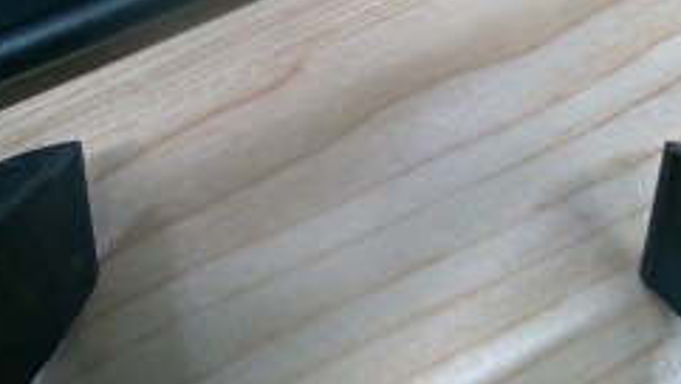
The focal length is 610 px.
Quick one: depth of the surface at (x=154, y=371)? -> It's about 4.7 inches away.
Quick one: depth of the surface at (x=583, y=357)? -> It's about 5.0 inches away.
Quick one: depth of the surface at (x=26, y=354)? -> It's about 3.1 inches away.
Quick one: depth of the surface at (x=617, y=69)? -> It's about 5.8 inches away.
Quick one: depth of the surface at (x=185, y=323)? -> It's about 4.9 inches away.
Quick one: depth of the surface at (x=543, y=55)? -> It's about 5.8 inches away.
